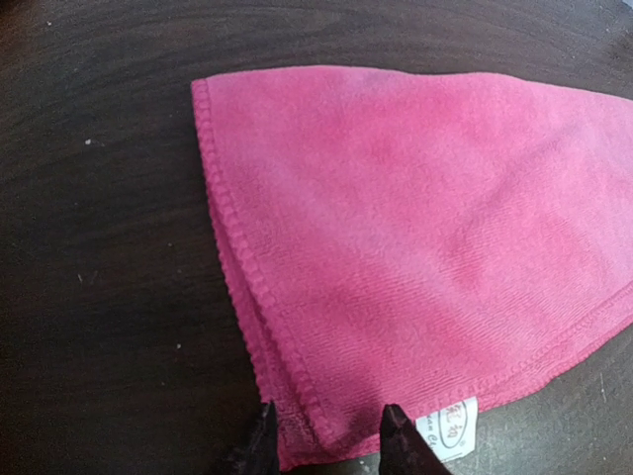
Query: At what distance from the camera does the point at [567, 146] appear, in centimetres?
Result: 14 centimetres.
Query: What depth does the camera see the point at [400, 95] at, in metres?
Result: 0.12 metres.
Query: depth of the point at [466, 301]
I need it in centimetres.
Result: 11 centimetres.
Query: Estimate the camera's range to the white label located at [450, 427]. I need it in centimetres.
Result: 10 centimetres.
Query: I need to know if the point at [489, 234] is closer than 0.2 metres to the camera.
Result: Yes.
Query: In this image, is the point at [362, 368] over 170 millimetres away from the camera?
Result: No.
